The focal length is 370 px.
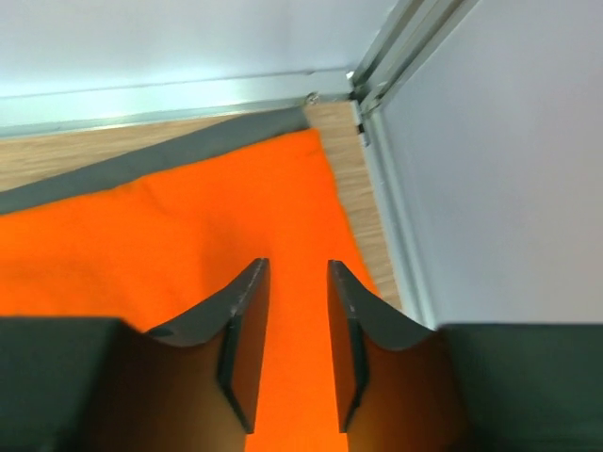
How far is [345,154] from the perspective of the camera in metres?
0.281

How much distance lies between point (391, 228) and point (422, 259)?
0.117 ft

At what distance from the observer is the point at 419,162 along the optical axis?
288 mm

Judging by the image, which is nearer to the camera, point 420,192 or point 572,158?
point 572,158

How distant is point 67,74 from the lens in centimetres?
23.7

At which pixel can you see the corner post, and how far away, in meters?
(396, 42), 0.264 meters

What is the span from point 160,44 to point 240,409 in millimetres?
228

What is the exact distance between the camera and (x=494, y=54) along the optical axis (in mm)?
208

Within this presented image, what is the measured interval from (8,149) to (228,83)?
0.499 feet

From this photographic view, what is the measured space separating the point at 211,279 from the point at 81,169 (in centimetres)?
11.1

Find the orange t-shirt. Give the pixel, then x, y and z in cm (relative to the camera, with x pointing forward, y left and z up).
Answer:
(188, 235), at (22.0, 6.8, -0.6)

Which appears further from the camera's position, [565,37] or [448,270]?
[448,270]

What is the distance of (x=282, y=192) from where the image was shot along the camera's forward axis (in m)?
0.240

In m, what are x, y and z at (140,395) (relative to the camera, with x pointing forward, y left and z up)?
(0.041, 0.018, -0.019)

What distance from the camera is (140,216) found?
0.714 feet

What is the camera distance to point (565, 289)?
188 mm

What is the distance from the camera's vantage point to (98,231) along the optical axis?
8.31 inches

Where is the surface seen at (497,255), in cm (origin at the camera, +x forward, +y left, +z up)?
(23.0, -12.2, -1.9)

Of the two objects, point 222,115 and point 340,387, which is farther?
point 222,115
